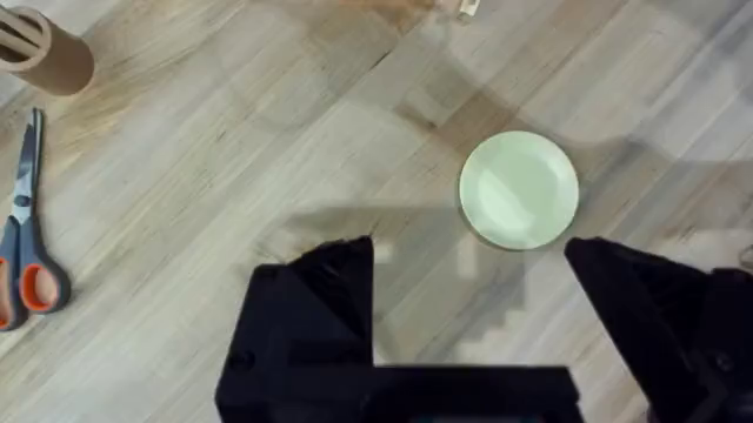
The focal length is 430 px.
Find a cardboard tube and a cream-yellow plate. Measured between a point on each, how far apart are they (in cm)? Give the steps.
Cardboard tube: at (59, 69), depth ~ 39.0 cm
Cream-yellow plate: at (519, 178), depth ~ 41.6 cm
Offset across the image ~ 43.9 cm
Depth offset = 41.6 - 39.0 = 2.6 cm
Distance = sqrt(offset across the image**2 + depth offset**2) = sqrt(43.9**2 + 2.6**2) = 44.0 cm
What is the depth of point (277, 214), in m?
0.41
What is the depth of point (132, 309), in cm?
40.3
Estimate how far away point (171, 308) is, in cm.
40.4
